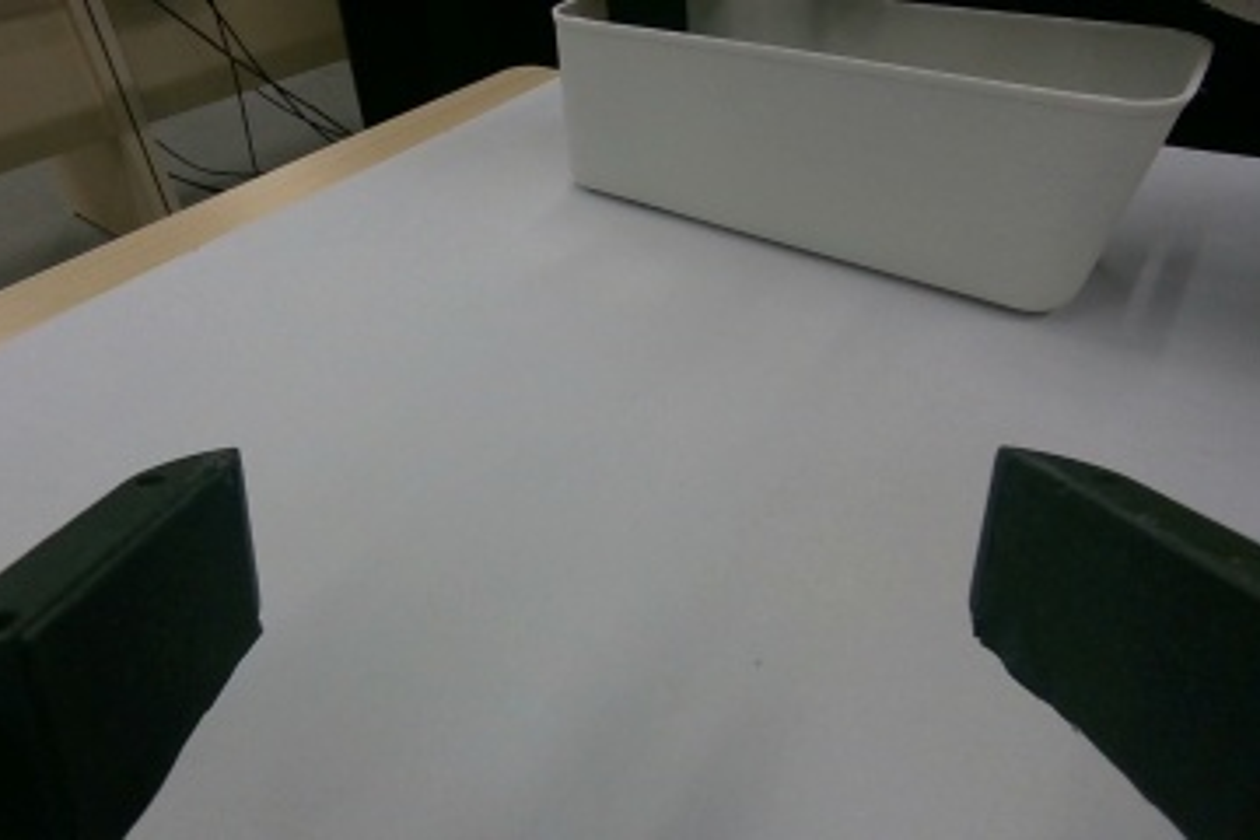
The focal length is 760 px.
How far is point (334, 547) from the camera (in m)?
0.252
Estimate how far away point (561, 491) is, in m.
0.269
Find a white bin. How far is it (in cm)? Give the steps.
Pixel: (862, 173)
Edges: (565, 116), (1146, 174)
Size in the image = √((1146 − 565)² + (174 − 116)²) = 584 px
True size ≈ 26.3 cm
Distance from the camera = focal length × true size / size in the image = 760 × 26.3 / 584 = 34.2 cm
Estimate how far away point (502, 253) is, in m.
0.400
